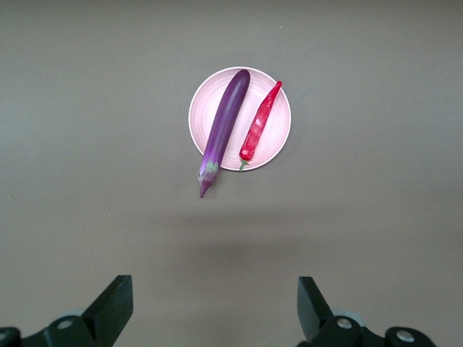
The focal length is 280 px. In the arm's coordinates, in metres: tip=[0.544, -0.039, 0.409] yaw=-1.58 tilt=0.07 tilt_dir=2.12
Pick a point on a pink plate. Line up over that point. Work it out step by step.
Pink plate: pixel (205, 108)
Where the gripper would land: (240, 182)
Offset right in the image ≈ -0.065 m
Offset up in the image ≈ 0.147 m
Image right, in the arm's axes = (cos(yaw), sin(yaw)) = (cos(-1.58), sin(-1.58)) = (-0.009, -1.000)
Image up, in the arm's axes = (-sin(yaw), cos(yaw)) = (1.000, -0.009)
Move = offset right × image right + offset up × image up = -0.065 × (-0.009, -1.000) + 0.147 × (1.000, -0.009) = (0.148, 0.064) m
Target = tip + move = (0.544, -0.039) + (0.148, 0.064) = (0.692, 0.025) m
Length of the move = √(0.148² + 0.064²) = 0.161 m
Lined up before moving (within 0.02 m)? 0.161 ≥ 0.02, so no
